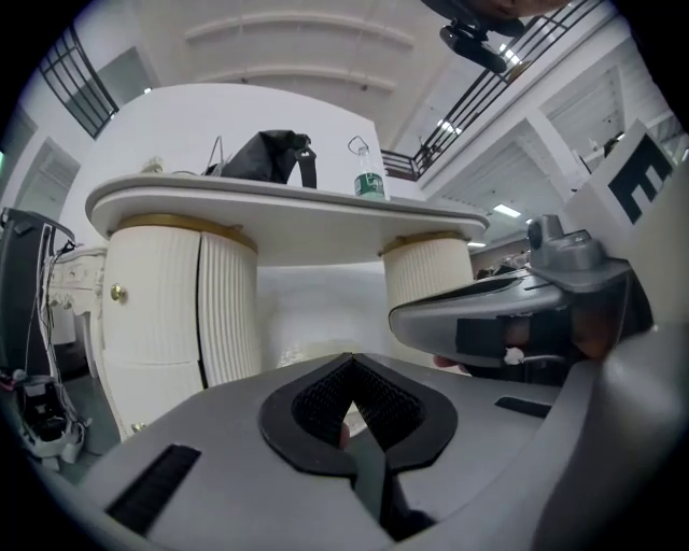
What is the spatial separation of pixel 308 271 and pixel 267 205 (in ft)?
1.895

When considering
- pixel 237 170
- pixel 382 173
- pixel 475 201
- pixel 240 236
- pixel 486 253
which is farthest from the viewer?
pixel 486 253

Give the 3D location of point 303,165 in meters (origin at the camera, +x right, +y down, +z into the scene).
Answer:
(-0.100, -0.230, 0.298)

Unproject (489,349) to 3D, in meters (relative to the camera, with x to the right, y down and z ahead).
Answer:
(0.062, 0.034, 0.056)

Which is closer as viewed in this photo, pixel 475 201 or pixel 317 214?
pixel 317 214

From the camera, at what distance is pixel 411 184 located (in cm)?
309.2

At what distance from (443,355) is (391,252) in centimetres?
43.6

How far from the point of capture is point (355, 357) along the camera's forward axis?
0.326 ft

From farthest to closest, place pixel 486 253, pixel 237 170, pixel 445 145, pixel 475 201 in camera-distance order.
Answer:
pixel 486 253 → pixel 475 201 → pixel 445 145 → pixel 237 170

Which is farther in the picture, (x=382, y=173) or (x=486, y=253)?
(x=486, y=253)

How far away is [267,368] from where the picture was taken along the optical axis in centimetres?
67.2

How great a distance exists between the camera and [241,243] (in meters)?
0.325

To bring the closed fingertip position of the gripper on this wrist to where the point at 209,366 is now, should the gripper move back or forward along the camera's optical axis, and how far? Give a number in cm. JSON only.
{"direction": "forward", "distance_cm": 10.0}

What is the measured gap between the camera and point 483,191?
113.69 inches

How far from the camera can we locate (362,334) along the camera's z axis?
0.811 meters

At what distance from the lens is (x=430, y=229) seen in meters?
0.390

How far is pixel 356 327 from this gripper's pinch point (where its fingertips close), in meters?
0.734

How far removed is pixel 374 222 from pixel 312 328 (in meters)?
0.609

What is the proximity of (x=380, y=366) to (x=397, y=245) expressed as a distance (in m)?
0.420

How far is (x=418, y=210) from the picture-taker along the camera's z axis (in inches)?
12.72

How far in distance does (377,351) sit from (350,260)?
50.0 centimetres

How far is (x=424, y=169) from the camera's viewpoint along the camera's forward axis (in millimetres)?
3284

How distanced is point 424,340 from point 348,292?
746 mm

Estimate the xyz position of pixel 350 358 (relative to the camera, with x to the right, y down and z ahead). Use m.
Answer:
(0.000, 0.055, 0.099)

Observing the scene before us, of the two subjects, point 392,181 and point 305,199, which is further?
point 392,181

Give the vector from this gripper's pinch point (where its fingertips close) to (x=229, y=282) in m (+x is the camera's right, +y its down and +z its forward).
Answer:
(-0.252, -0.037, 0.176)

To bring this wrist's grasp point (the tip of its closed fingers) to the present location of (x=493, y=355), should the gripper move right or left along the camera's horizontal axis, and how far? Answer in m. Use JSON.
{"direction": "right", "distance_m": 0.056}
